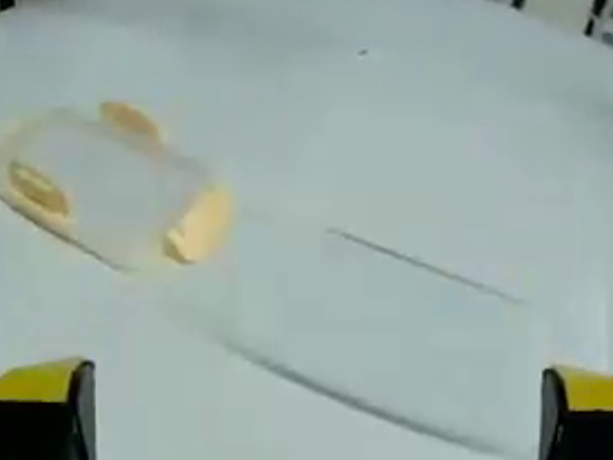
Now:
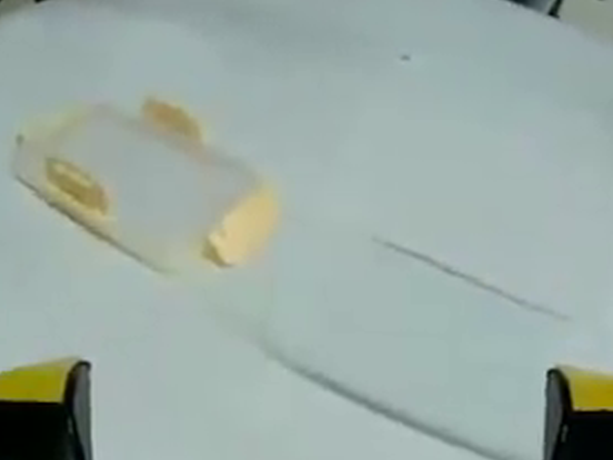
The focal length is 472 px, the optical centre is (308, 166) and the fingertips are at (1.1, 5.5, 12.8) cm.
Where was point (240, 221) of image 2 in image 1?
[199, 219]
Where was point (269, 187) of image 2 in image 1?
[227, 185]
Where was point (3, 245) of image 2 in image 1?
out of view
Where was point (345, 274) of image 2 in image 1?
[304, 267]
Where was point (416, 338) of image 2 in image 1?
[377, 329]
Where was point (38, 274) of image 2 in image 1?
[2, 279]
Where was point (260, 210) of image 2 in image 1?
[218, 207]
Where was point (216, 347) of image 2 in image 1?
[179, 343]
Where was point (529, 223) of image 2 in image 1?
[489, 212]
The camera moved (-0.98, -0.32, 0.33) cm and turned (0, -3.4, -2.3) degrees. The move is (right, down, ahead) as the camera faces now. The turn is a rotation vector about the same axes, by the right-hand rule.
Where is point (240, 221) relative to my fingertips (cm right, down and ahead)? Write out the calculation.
In image 1: (199, 219)
Lens distortion: too large to triangulate
Depth by eye ≈ 28.0 cm
Right of the camera = (x - centre x) * depth / focal length = (240 - 308) * 28.0 / 472 = -4.0 cm
Down from the camera = (y - centre y) * depth / focal length = (221 - 166) * 28.0 / 472 = 3.3 cm
Offset = (right, down, depth) - fingertips = (-4.0, 3.3, 28.0) - (1.1, 5.5, 12.8) = (-5.1, -2.2, 15.2) cm
Between the fingers? no
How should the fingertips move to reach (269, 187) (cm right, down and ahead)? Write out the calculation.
In image 1: (227, 185)
Lens distortion: small
Corrected for the turn = (227, 185) rotated by (0, 3.4, 2.3) degrees = (255, 182)
Parallax in x = 255 - 269 = -14 px
Pixels from centre = 255 - 308 = -53 px
Depth = (focal length * move right - pixels from centre * move ahead) / parallax = (472 * (-0.98) - (-53) * 0.33) / (-14) = (-462.56 - (-17.49)) / (-14) = -445.07 / (-14) = 31.8 cm
Right of the camera = (x - centre x) * depth / focal length = (269 - 308) * 31.8 / 472 = -2.6 cm
Down from the camera = (y - centre y) * depth / focal length = (187 - 166) * 31.8 / 472 = 1.4 cm
Offset = (right, down, depth) - fingertips = (-2.6, 1.4, 31.8) - (1.1, 5.5, 12.8) = (-3.7, -4.1, 19.0) cm
Between the fingers? no
